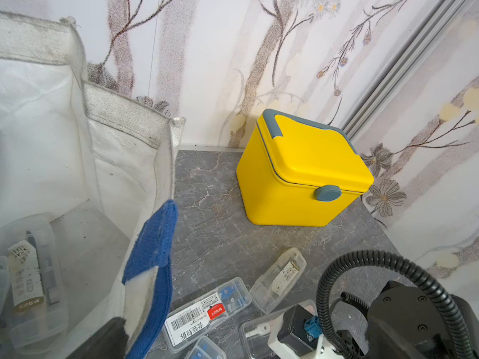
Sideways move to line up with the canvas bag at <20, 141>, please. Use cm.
left by 21.0 cm
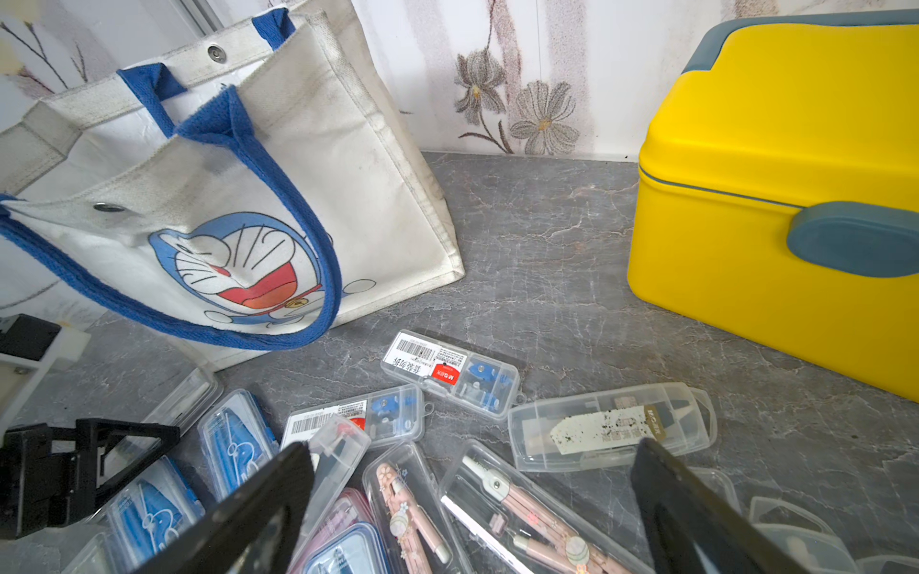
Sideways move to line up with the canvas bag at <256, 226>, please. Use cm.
left by 15.1 cm
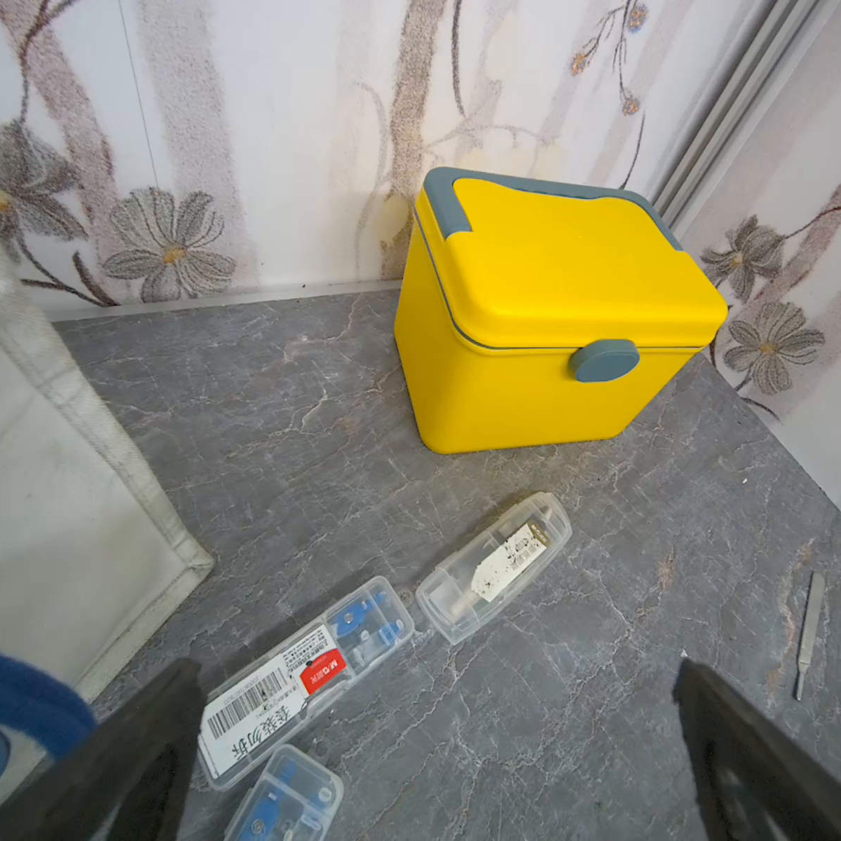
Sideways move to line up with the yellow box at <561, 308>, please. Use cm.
right by 7.2 cm
